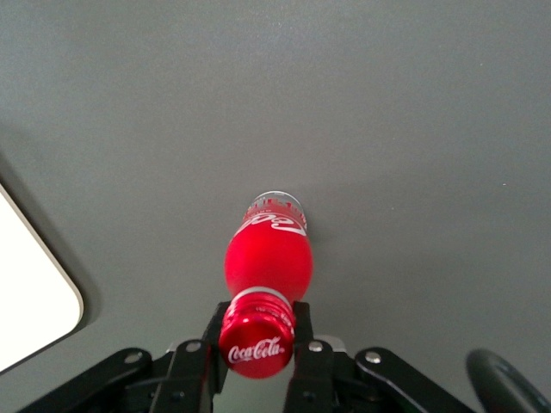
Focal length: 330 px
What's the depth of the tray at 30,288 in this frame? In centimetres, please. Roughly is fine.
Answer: 33 centimetres
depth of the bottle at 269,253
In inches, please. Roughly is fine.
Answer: 7 inches
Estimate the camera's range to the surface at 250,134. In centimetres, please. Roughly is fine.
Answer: 29 centimetres
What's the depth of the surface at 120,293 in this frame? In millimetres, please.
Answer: 329 millimetres
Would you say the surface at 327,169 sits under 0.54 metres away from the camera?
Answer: Yes
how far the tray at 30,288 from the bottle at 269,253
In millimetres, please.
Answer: 302 millimetres
